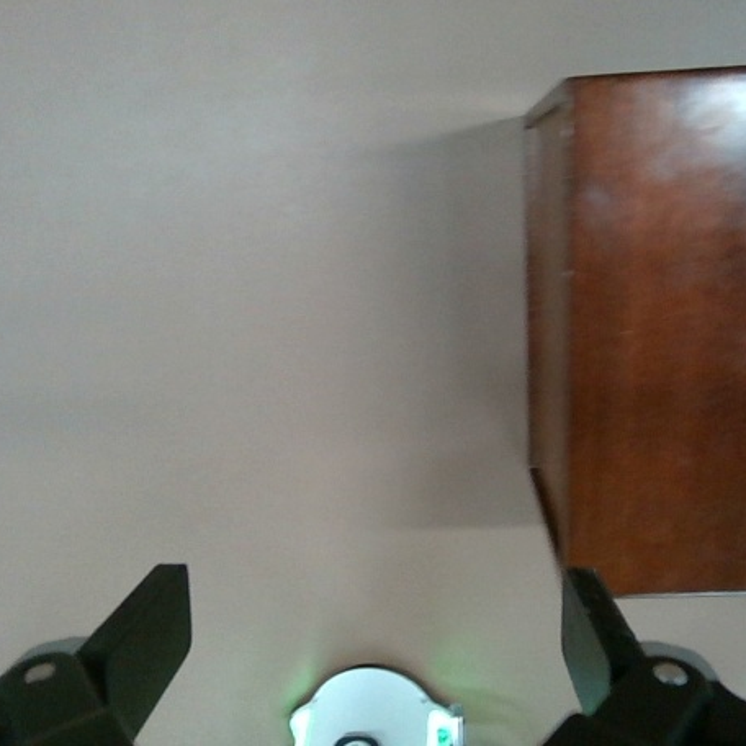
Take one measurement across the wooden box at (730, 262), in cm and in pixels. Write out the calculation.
Real size ≈ 33.8 cm
Edges: (729, 69), (734, 589)
Size in pixels = √((734 − 729)² + (589 − 69)²) = 520 px
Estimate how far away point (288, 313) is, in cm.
62.1
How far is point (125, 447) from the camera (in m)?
0.667
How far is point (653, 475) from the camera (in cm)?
42.0
